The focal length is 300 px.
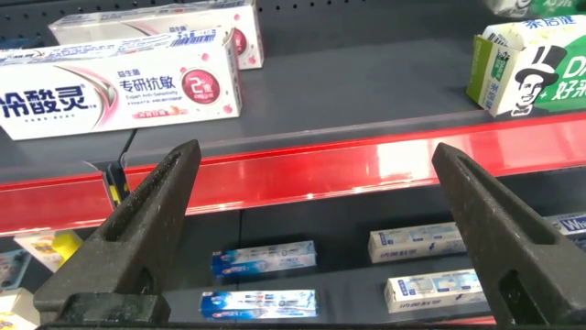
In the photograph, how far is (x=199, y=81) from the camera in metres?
0.221

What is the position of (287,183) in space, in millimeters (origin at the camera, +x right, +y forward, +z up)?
(-6, 220, -11)

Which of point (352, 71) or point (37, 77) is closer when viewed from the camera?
point (37, 77)

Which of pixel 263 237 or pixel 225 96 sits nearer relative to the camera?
pixel 225 96

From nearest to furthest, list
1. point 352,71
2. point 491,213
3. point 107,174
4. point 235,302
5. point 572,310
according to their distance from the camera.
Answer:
point 572,310
point 491,213
point 107,174
point 352,71
point 235,302

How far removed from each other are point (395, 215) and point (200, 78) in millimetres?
541

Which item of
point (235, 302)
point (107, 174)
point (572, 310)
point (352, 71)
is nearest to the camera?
point (572, 310)

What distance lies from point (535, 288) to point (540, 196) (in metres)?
0.759

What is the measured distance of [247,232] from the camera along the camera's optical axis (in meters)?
0.642

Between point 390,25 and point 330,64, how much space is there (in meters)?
0.133

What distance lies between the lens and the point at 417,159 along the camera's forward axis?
222 millimetres

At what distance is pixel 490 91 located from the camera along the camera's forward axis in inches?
8.47

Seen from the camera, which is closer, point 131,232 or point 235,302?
point 131,232

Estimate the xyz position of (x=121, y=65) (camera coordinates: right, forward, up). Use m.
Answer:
(-0.125, 0.212, 0.074)

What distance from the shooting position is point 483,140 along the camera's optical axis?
221mm

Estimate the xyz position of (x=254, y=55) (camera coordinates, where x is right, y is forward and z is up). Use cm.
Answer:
(-4.2, 29.9, 11.4)

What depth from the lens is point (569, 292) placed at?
0.217 ft

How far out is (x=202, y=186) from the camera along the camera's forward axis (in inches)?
8.59

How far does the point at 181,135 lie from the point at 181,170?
0.440 ft

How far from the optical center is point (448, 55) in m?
0.300

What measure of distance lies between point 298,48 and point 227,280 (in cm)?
44.2

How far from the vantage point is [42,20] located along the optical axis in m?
0.409

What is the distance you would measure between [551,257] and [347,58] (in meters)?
0.275
